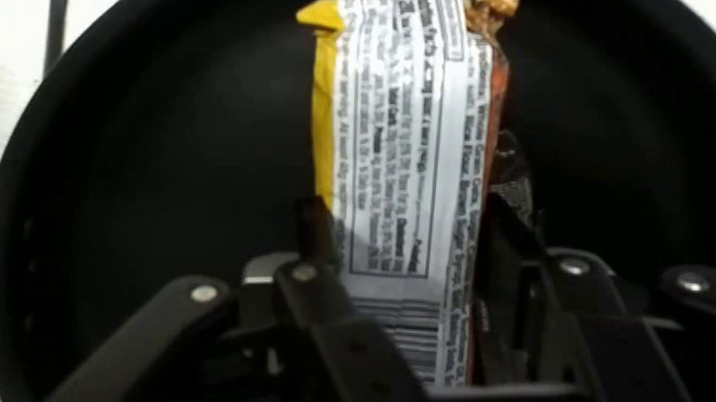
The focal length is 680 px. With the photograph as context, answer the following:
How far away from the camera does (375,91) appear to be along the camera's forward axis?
149 mm

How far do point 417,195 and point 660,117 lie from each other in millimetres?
142

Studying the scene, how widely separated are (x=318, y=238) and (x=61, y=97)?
112mm

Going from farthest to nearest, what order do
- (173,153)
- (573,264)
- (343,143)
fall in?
(173,153), (343,143), (573,264)

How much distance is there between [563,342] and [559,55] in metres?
0.176

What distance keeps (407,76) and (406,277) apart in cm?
4.8

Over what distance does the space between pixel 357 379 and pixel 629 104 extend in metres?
0.209

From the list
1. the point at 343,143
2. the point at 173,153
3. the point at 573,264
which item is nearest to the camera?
the point at 573,264

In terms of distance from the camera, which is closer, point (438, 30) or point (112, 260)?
point (438, 30)

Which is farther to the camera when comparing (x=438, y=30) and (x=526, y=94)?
(x=526, y=94)

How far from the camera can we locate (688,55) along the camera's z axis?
216mm

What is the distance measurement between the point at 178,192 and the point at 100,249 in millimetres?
39

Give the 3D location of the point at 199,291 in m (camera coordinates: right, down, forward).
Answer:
(-0.029, 0.016, 0.121)

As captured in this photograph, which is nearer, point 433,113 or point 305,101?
point 433,113

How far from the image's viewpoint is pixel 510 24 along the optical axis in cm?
25.7

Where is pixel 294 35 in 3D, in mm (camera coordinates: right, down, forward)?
(-24, -63, 254)

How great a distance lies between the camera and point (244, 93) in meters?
0.261

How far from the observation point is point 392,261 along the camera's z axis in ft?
0.534

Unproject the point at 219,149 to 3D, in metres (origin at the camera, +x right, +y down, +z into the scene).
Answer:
(-0.056, -0.021, 0.268)

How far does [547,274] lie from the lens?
130 mm

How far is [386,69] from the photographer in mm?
149

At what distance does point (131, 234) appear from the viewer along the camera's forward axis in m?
0.271

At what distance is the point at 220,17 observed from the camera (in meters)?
0.234
